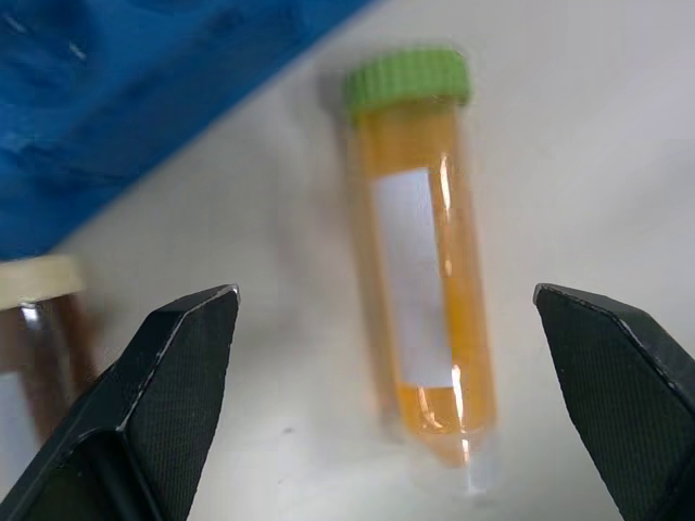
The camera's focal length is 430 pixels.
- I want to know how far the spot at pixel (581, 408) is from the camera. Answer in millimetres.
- 82 mm
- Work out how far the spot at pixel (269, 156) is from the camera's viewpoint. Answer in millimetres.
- 148 mm
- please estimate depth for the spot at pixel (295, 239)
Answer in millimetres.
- 148 mm
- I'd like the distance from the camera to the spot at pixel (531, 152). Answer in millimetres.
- 141 mm
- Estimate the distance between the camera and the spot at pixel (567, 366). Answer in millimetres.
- 87 mm
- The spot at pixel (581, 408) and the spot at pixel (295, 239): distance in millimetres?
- 98 mm
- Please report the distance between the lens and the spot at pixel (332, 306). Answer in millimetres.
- 149 mm
